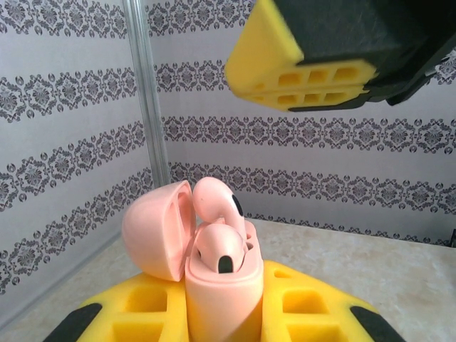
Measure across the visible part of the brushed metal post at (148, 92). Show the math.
Actual span ≈ 4.6 cm
Edges: (139, 94), (156, 91)
Apparent span = √((156 − 139)² + (94 − 91)²) = 17 px
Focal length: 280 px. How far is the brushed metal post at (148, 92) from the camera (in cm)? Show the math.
Depth = focal length × actual span / apparent span = 280 × 4.6 / 17 = 75.8 cm
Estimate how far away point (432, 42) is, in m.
0.106
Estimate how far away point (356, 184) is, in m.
0.636
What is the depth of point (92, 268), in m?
0.562
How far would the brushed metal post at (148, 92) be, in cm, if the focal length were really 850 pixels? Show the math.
Depth = focal length × actual span / apparent span = 850 × 4.6 / 17 = 230.0 cm
